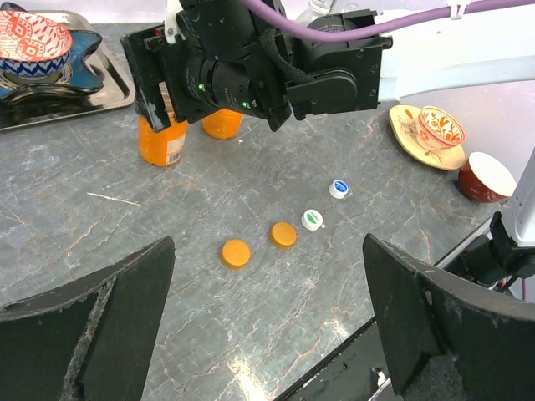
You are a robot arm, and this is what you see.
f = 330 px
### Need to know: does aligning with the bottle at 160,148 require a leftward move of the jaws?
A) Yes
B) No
A) Yes

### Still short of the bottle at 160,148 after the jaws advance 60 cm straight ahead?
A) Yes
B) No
B) No

